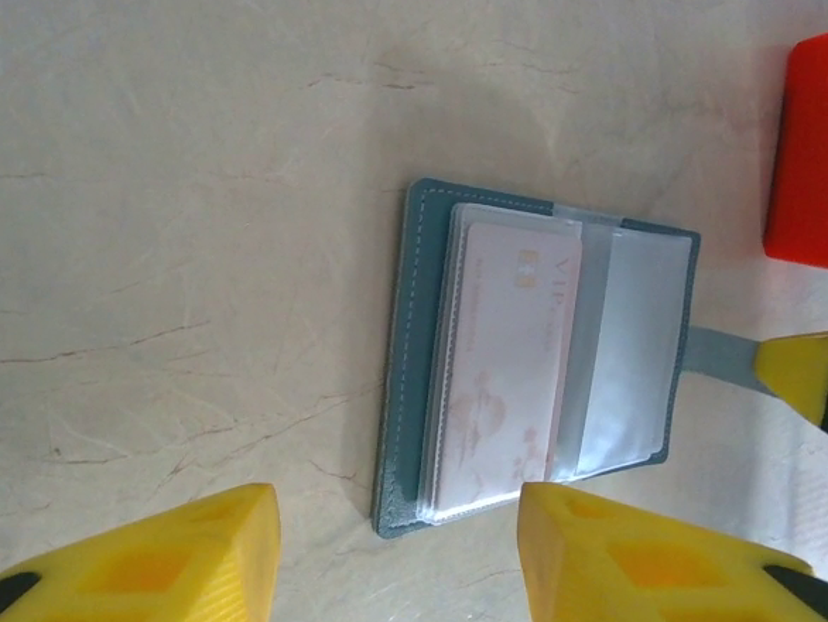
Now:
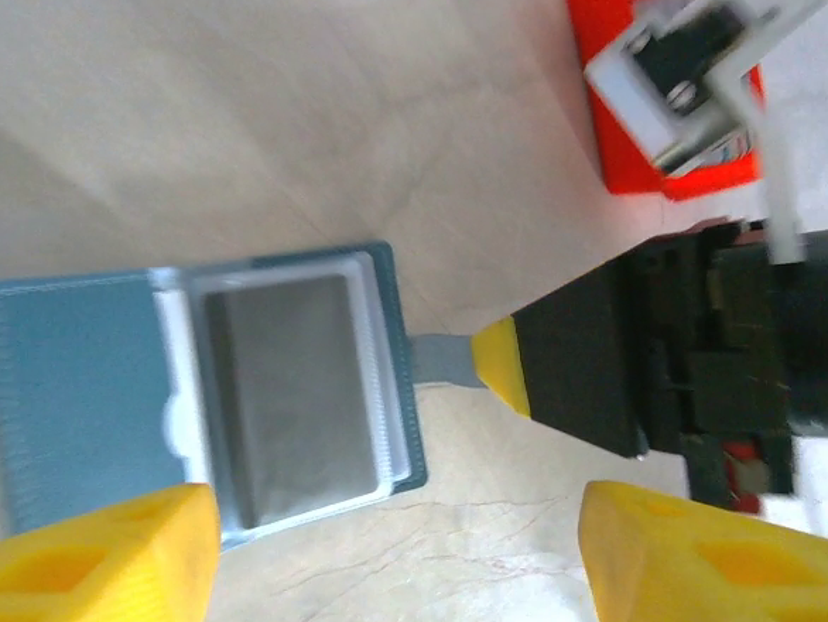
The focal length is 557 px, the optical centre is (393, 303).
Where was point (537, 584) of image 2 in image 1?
hidden
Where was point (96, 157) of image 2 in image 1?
[461, 56]
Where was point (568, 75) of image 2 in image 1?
[770, 131]
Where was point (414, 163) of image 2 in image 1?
[666, 171]
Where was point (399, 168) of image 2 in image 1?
[656, 172]
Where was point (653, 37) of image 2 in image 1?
moved
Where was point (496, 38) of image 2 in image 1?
[742, 75]
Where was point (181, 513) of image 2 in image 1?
on the gripper
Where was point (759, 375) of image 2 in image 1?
out of view
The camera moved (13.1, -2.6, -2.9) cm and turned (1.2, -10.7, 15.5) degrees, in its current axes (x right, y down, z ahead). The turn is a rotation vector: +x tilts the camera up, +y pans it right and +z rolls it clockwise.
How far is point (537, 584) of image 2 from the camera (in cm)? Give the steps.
In image 1: hidden, so can't triangulate
Depth by eye ≈ 27.0 cm
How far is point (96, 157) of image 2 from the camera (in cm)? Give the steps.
In image 1: (461, 56)
Lens distortion: small
With the camera's turn undone = (461, 56) rotated by (-1.2, 10.7, -15.5) degrees = (498, 39)
Disparity in x = 498 − 96 = 402 px
Pixels from centre = 498 − 393 = 105 px
Depth = (focal length × move right − pixels from centre × move ahead) / disparity = (557 × 13.1 − 105 × (-2.9)) / 402 = (7296.7 − (-304.5)) / 402 = 7601.2 / 402 = 18.9 cm
